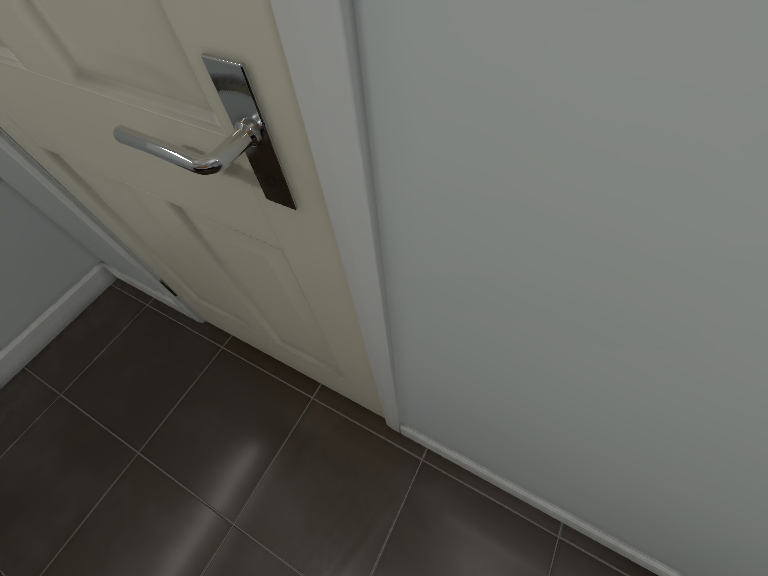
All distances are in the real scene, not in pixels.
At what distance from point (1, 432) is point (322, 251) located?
1.534 metres

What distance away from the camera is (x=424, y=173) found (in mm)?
263

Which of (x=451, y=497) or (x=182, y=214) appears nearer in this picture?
(x=182, y=214)

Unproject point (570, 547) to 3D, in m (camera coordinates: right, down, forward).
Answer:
(0.494, 0.687, 0.965)

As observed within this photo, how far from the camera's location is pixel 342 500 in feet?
3.464

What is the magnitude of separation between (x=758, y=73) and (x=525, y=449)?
0.669 m

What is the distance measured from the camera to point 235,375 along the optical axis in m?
1.278

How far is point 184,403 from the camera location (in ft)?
4.059

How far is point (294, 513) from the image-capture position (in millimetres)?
1047

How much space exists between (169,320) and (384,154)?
1.435 m

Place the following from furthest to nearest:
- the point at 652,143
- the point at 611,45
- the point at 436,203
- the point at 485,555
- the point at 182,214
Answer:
the point at 485,555 > the point at 182,214 > the point at 436,203 > the point at 652,143 > the point at 611,45

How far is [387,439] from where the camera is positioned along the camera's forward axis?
1.136 metres

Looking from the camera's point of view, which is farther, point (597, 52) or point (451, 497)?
point (451, 497)

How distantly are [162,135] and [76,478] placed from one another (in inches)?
49.82

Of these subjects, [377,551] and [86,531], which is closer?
[377,551]

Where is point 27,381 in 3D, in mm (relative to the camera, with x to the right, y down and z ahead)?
(-1288, 338, 1317)

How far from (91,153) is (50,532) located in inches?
45.79

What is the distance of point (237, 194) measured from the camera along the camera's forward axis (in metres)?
0.438

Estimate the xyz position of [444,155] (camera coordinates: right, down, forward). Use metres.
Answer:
(0.040, -0.088, 0.242)

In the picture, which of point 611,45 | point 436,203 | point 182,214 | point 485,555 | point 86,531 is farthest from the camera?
point 86,531

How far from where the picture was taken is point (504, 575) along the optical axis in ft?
3.095

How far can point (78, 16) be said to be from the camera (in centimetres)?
32.5

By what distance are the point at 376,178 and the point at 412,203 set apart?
35 mm
